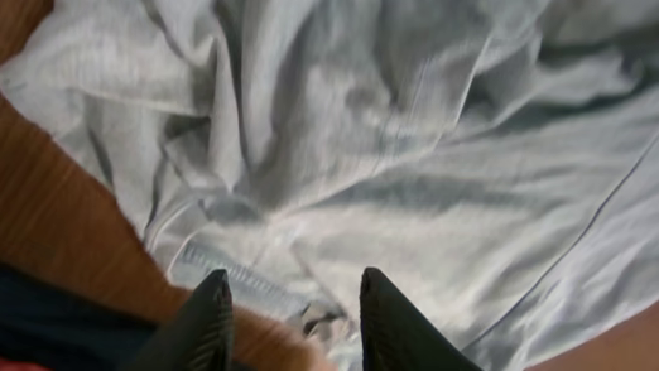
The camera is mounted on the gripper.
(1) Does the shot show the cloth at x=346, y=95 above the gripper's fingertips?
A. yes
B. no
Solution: A.
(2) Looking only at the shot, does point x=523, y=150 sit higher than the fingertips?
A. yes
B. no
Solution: A.
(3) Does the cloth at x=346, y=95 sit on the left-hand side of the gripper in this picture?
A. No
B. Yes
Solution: A.
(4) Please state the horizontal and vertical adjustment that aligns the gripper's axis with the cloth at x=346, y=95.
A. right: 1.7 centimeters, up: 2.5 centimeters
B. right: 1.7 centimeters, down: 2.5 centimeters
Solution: A.
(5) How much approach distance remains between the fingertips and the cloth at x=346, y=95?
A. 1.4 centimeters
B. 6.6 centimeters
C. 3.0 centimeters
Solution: B.
